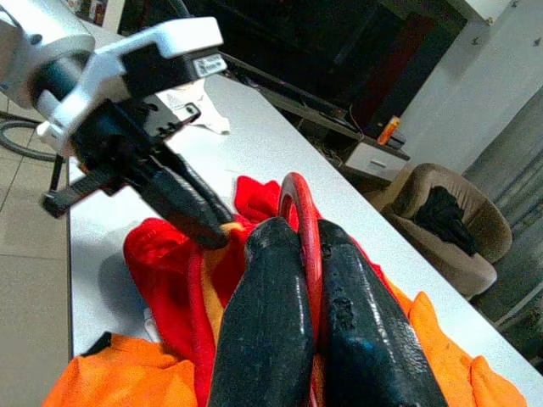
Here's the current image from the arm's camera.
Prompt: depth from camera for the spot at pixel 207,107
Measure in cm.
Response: Roughly 77 cm from the viewpoint.

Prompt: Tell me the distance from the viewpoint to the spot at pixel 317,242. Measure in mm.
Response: Approximately 72 mm.

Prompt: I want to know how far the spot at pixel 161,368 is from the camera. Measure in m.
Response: 0.26 m, roughly.

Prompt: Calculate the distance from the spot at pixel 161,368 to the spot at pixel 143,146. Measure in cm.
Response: Somewhere around 17 cm.

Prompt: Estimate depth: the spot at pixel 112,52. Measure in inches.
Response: About 6 in from the camera.

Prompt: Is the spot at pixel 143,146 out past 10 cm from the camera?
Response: yes

